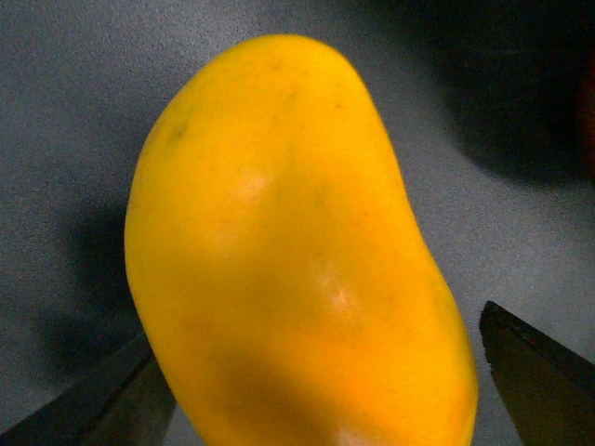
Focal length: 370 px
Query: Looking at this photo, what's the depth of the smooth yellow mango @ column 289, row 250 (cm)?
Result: 6.0 cm
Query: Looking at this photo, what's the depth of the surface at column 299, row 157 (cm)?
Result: 6.2 cm
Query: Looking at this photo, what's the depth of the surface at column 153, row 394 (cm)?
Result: 7.8 cm
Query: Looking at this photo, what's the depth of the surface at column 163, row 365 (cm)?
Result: 6.8 cm
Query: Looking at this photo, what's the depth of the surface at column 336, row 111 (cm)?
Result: 6.5 cm
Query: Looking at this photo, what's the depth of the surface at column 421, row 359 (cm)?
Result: 6.4 cm
